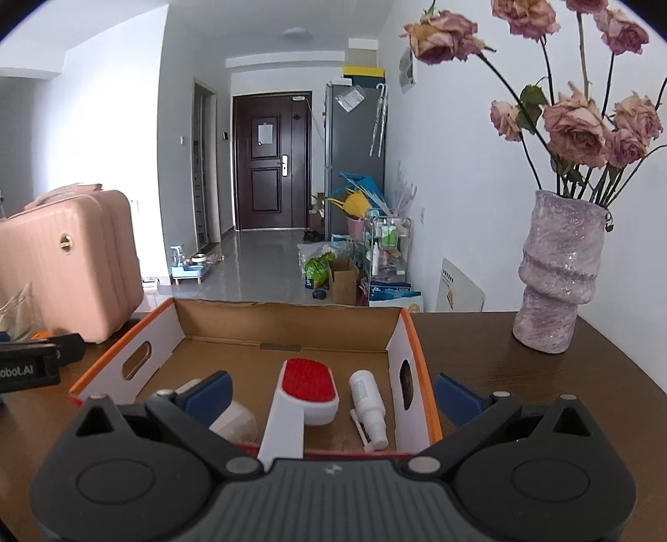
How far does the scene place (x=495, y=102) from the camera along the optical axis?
346 millimetres

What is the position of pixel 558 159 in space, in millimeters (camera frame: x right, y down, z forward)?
(280, -178, 284)

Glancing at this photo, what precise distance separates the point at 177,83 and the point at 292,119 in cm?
205.8

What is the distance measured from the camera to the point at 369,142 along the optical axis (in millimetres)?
2565

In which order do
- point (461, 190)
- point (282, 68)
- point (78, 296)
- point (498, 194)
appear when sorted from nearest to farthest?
point (78, 296) → point (498, 194) → point (461, 190) → point (282, 68)

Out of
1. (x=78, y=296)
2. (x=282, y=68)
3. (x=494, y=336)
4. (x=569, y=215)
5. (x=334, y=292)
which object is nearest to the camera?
(x=569, y=215)

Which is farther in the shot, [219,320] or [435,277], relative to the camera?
[435,277]

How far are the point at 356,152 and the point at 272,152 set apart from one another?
2.01m

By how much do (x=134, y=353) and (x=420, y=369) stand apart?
33.2 cm

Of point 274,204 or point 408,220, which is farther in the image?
point 274,204

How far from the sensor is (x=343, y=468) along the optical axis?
0.180 ft

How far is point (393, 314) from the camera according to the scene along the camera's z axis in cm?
38.7

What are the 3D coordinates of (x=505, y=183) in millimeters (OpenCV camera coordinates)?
(545, -376, 834)

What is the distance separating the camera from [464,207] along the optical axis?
1.15m

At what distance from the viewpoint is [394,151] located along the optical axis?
2.28 metres

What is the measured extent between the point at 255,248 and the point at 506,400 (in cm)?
382.1

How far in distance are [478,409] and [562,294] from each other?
0.38 m

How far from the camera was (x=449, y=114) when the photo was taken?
3.865 ft

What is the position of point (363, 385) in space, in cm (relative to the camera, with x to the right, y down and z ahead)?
(2.9, 8.6, 30.9)

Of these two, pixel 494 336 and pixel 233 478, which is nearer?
pixel 233 478

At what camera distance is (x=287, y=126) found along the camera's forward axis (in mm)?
3936

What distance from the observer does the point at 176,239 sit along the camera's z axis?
2.67 m

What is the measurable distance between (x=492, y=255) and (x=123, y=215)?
1.04 meters
